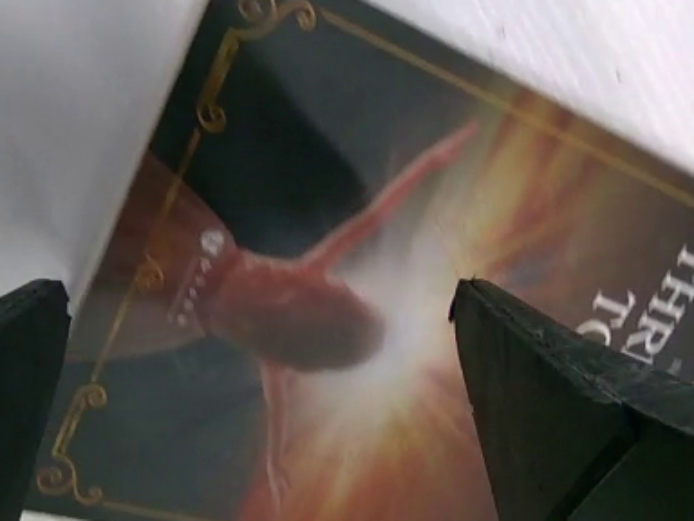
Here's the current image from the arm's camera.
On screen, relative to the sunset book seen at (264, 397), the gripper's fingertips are higher.
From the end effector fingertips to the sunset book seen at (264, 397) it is 4.0 cm.
